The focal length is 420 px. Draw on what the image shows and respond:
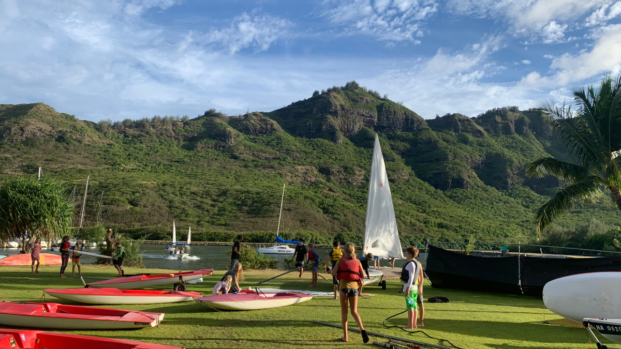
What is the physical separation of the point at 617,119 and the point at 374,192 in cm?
933

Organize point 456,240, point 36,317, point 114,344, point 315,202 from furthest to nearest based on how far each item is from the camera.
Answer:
point 315,202, point 456,240, point 36,317, point 114,344

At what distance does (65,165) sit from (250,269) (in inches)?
2720

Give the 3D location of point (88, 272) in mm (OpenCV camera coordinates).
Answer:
(-9363, 4130, 17578)

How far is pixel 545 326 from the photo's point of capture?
335 inches

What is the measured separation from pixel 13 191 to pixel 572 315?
23.3m

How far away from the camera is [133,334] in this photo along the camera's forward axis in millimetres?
6852

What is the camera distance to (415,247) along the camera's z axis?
752cm

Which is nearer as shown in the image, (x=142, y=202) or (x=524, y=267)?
(x=524, y=267)

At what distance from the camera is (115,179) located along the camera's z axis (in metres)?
74.3

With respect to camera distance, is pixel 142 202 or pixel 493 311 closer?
pixel 493 311

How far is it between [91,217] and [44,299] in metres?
54.9

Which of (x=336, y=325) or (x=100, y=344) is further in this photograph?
(x=336, y=325)

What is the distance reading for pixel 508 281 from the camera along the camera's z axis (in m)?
13.4

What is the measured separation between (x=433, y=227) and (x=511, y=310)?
5700 centimetres

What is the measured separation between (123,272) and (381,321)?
510 inches

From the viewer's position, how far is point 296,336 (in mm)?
6883

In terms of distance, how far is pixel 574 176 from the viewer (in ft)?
52.6

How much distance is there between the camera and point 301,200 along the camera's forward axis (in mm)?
73688

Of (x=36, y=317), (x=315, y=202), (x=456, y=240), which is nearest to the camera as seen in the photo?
(x=36, y=317)

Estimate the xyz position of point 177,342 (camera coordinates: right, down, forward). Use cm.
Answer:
(-204, 258, 640)

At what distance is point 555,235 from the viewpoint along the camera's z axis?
46.1m

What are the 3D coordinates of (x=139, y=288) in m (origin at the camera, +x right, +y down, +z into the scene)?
(-4.97, 3.31, 12.11)
